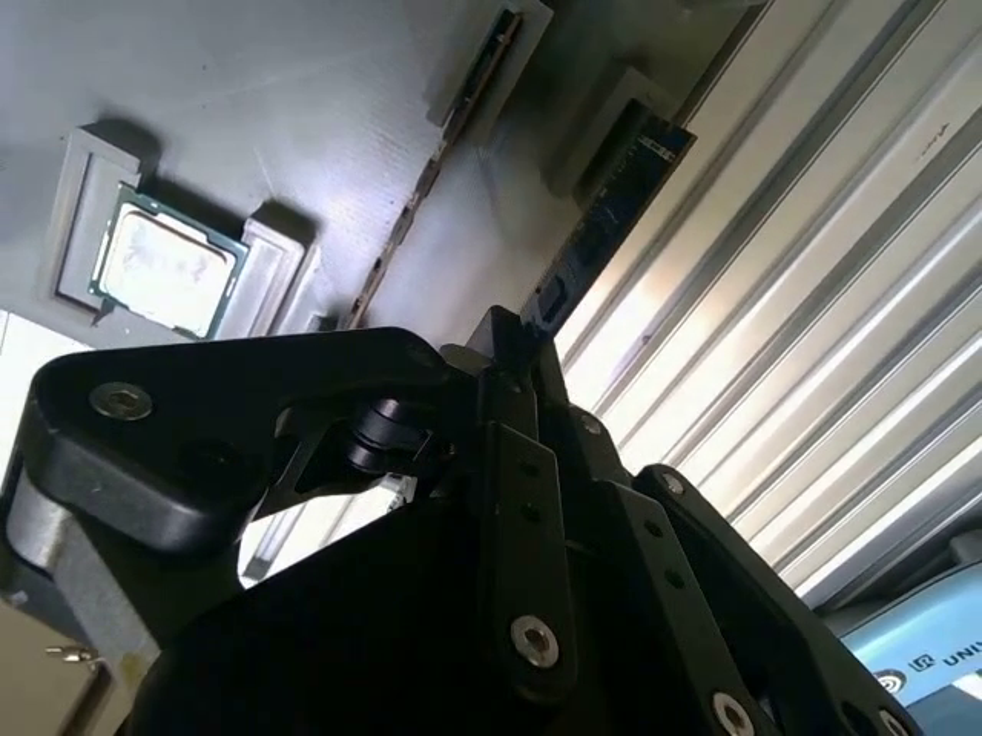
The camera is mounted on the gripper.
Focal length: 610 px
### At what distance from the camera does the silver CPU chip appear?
Roughly 0.173 meters.

